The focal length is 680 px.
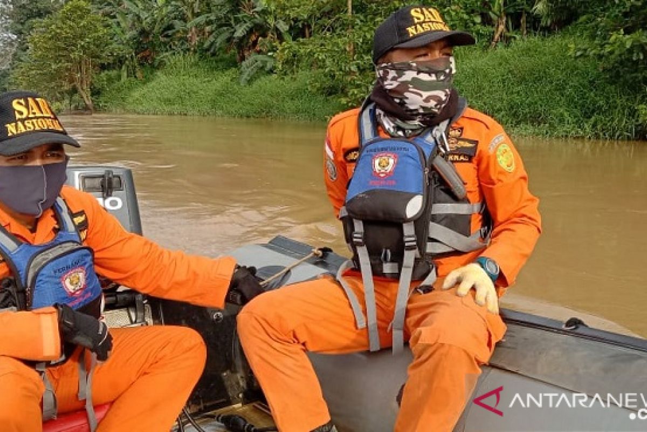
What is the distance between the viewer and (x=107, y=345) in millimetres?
1987

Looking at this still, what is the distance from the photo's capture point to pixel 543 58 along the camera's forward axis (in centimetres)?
1158

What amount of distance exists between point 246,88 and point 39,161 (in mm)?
17239

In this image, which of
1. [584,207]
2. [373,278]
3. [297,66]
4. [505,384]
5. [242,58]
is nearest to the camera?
[505,384]

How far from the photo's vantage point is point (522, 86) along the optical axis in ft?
37.3

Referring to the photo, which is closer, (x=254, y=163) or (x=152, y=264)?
(x=152, y=264)

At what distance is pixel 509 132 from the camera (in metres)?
10.8

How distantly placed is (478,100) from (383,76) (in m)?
9.92

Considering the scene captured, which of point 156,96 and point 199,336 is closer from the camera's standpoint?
point 199,336

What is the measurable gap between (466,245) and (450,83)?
520 mm

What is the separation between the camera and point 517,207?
6.93 feet

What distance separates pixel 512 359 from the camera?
71.2 inches

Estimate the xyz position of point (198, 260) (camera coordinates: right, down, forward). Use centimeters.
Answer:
(-43, 15, 237)

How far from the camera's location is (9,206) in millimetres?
2021

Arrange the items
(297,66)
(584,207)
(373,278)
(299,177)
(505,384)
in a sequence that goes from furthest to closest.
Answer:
(297,66)
(299,177)
(584,207)
(373,278)
(505,384)

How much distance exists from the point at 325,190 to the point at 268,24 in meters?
11.9

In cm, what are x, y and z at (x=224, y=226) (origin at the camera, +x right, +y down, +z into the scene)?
(-88, 9, 604)

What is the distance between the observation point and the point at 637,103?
9750 millimetres

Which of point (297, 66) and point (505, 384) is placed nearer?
point (505, 384)

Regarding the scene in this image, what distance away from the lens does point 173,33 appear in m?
23.3

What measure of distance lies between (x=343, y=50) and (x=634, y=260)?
7905 mm

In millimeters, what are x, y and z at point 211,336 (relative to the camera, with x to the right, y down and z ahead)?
(-424, 452, 2570)

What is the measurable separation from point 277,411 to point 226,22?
1954 centimetres
